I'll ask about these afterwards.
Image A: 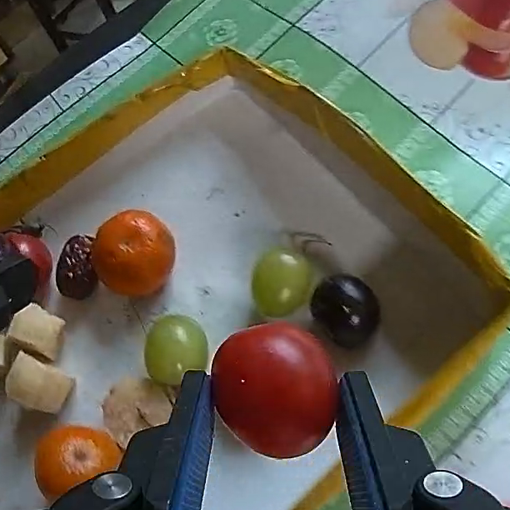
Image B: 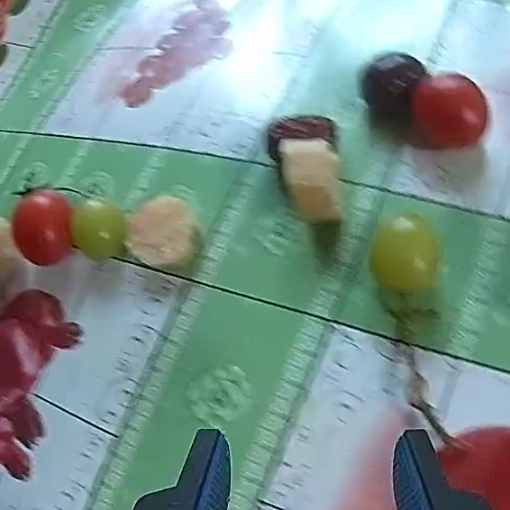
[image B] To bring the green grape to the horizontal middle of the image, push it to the left.
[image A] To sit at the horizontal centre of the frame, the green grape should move right.
